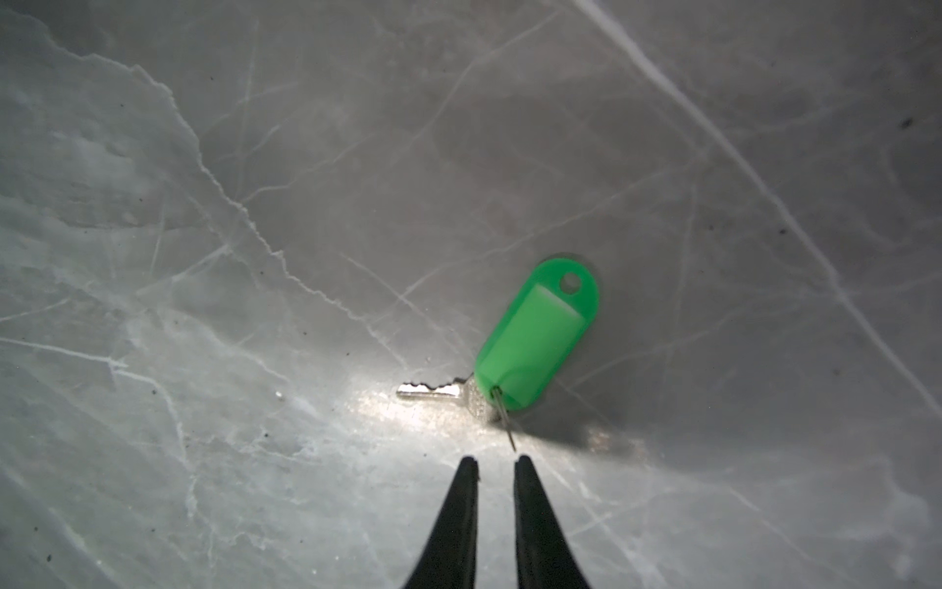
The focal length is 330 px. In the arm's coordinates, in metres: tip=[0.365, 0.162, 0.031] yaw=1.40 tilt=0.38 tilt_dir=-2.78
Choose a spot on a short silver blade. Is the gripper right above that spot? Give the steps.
Short silver blade: pixel (428, 391)
Going straight down, the gripper lands at: (499, 438)
Gap right in the picture ≈ -0.024 m
Gap up in the picture ≈ 0.014 m
Picture right, in the arm's axes = (cos(yaw), sin(yaw)) = (cos(1.40), sin(1.40)) = (0.170, 0.985)
Picture up, in the arm's axes = (-sin(yaw), cos(yaw)) = (-0.985, 0.170)
Move = gap right · picture right + gap up · picture up = -0.024 · (0.170, 0.985) + 0.014 · (-0.985, 0.170) = (-0.018, -0.021) m
New position = tip + move = (0.365, 0.162) + (-0.018, -0.021) = (0.347, 0.141) m
Distance to move = √((-0.018)² + (-0.021)²) = 0.028 m
Lined up (within 0.02 m)? 0.028 ≥ 0.02, so no
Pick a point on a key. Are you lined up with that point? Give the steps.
Key: pixel (536, 337)
Going straight down, the gripper lands at: (499, 438)
Gap right in the picture ≈ 0.012 m
Gap up in the picture ≈ 0.034 m
Picture right, in the arm's axes = (cos(yaw), sin(yaw)) = (cos(1.40), sin(1.40)) = (0.170, 0.985)
Picture up, in the arm's axes = (-sin(yaw), cos(yaw)) = (-0.985, 0.170)
Move = gap right · picture right + gap up · picture up = 0.012 · (0.170, 0.985) + 0.034 · (-0.985, 0.170) = (-0.031, 0.018) m
New position = tip + move = (0.365, 0.162) + (-0.031, 0.018) = (0.334, 0.180) m
Distance to move = √((-0.031)² + 0.018²) = 0.036 m
Lined up (within 0.02 m)? 0.036 ≥ 0.02, so no
